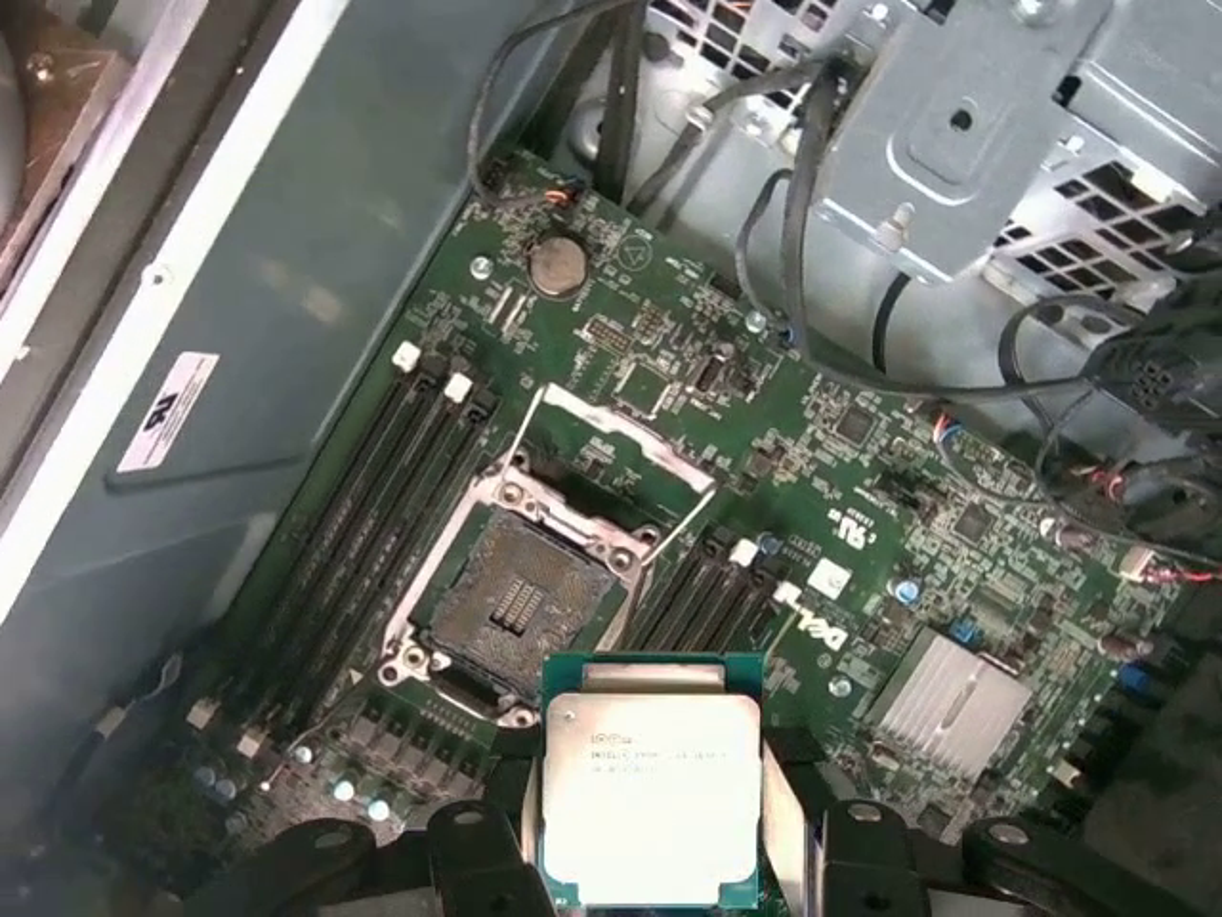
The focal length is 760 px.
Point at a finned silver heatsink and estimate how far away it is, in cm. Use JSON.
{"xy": [948, 707], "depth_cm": 27.9}
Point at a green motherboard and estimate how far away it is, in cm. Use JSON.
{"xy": [837, 554], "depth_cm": 28.5}
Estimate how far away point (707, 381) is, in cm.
26.8
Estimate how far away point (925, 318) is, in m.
0.291
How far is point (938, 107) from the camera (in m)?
0.191
